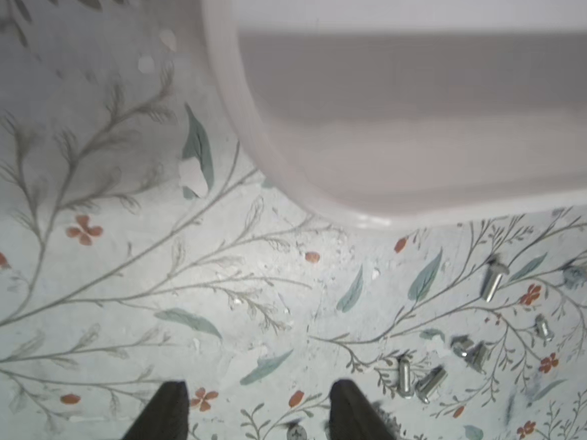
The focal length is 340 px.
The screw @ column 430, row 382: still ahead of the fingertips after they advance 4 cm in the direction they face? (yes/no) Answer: yes
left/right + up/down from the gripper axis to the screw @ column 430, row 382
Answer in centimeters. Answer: right: 10.1 / down: 9.7
